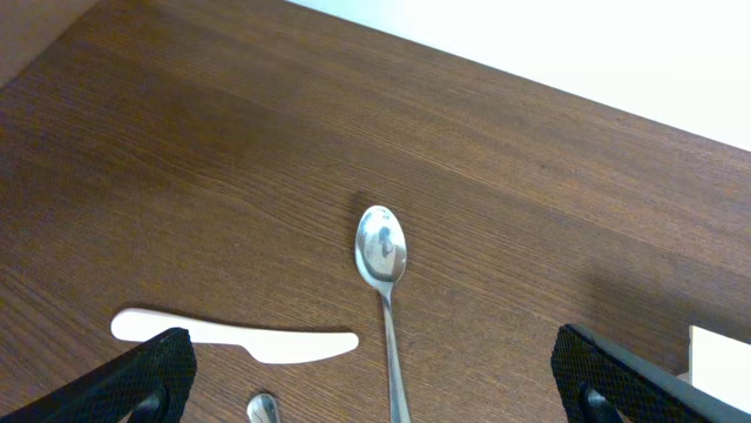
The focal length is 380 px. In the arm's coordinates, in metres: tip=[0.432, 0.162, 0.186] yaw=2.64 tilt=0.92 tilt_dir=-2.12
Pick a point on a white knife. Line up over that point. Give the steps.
White knife: at (277, 347)
Spot straight below the gripper: (358, 383)
Error right in the picture ≈ -0.060 m
Error up in the picture ≈ 0.024 m
Picture right, in the arm's axes = (cos(yaw), sin(yaw)) = (cos(2.64), sin(2.64)) = (-0.877, 0.481)
Picture up, in the arm's axes = (-sin(yaw), cos(yaw)) = (-0.481, -0.877)
Move = error right × picture right + error up × picture up = -0.060 × (-0.877, 0.481) + 0.024 × (-0.481, -0.877) = (0.041, -0.050) m
Goal = tip + move = (0.432, 0.162) + (0.041, -0.050) = (0.473, 0.112) m
Distance to move = √(0.041² + (-0.050)²) = 0.065 m
Lined up already (within 0.02 m)? 0.065 ≥ 0.02, so no
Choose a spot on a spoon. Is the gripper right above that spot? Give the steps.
Spoon: at (379, 241)
Spot straight below the gripper: (358, 383)
Error right in the picture ≈ 0.012 m
Error up in the picture ≈ 0.100 m
Picture right, in the arm's axes = (cos(yaw), sin(yaw)) = (cos(2.64), sin(2.64)) = (-0.877, 0.481)
Picture up, in the arm's axes = (-sin(yaw), cos(yaw)) = (-0.481, -0.877)
Move = error right × picture right + error up × picture up = 0.012 × (-0.877, 0.481) + 0.100 × (-0.481, -0.877) = (-0.059, -0.082) m
Goal = tip + move = (0.432, 0.162) + (-0.059, -0.082) = (0.373, 0.080) m
Distance to move = √((-0.059)² + (-0.082)²) = 0.101 m
Lined up (within 0.02 m)? 0.101 ≥ 0.02, so no
